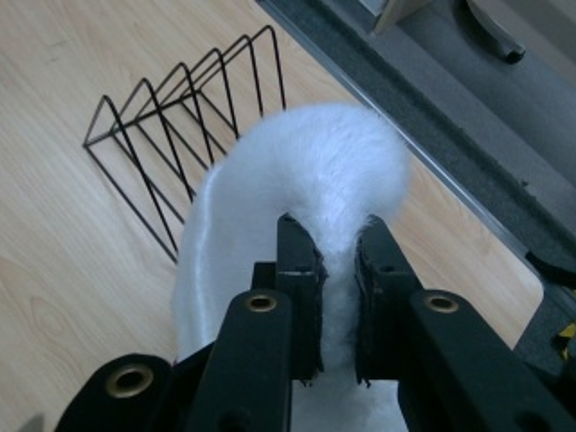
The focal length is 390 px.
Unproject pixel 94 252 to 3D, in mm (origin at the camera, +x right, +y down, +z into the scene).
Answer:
(-195, 37, 397)

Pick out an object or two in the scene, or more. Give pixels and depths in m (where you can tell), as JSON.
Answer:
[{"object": "rack", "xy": [173, 135], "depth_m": 0.473}, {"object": "fuzzy white fabric", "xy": [317, 171]}]

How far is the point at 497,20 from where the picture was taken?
4.034ft

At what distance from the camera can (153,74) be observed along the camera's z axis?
19.67 inches

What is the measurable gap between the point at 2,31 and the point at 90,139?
0.187 m

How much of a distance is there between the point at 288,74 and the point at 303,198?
0.478 m

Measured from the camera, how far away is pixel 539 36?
3.853 ft

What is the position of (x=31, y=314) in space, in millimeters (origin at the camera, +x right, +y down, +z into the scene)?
(-237, 91, 362)

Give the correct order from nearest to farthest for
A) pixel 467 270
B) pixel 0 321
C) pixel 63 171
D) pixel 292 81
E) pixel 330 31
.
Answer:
pixel 0 321, pixel 63 171, pixel 467 270, pixel 292 81, pixel 330 31

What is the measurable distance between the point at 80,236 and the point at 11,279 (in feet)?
0.228

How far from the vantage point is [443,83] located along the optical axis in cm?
153.1

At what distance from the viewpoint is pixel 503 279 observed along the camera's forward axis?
50.0 centimetres

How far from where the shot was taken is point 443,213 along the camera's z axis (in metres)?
0.521

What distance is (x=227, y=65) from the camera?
0.534 m

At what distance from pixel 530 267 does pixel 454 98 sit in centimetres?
69.0

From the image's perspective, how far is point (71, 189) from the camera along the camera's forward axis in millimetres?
417

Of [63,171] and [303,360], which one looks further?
[63,171]

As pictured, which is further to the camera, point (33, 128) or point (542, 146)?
point (542, 146)
